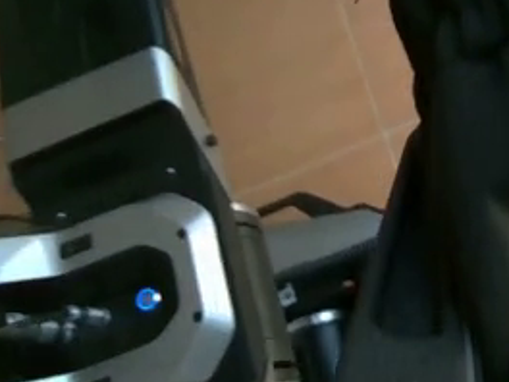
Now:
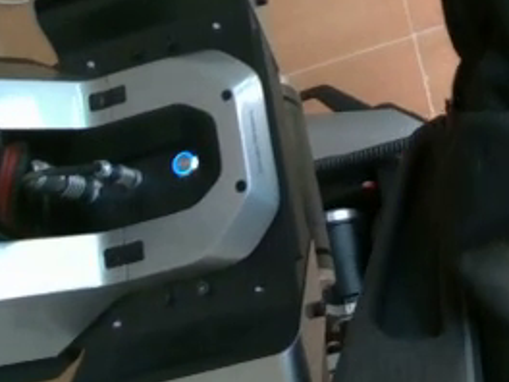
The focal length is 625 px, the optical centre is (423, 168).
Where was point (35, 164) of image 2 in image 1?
[9, 317]
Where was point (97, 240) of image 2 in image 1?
[68, 379]
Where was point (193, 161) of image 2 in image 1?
[155, 295]
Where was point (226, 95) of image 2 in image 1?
[181, 233]
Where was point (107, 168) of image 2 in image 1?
[75, 312]
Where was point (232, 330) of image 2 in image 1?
out of view
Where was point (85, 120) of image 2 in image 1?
[56, 268]
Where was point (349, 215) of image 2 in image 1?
[334, 315]
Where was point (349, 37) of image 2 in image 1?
[324, 142]
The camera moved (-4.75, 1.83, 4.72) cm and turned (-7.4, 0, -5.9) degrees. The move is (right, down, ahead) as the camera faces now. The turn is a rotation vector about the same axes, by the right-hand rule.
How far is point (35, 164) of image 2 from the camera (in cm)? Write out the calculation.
Same point in image 1: (9, 317)
Lens distortion: too large to triangulate
Depth by eye ≈ 36.1 cm
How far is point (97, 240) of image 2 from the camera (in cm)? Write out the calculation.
Same point in image 1: (68, 379)
Lens distortion: small
Without the rotation = (68, 379) rotated by (7.4, 0, 5.9) degrees = (64, 257)
Disparity in x = 64 - 97 = -33 px
Pixels from centre = 64 - 423 = -359 px
Depth = (focal length · move right - pixels from centre · move ahead) / disparity = (625 · (-4.75) - (-359) · 4.72) / (-33) = (-2968.75 - (-1694.48)) / (-33) = -1274.27 / (-33) = 38.6 cm
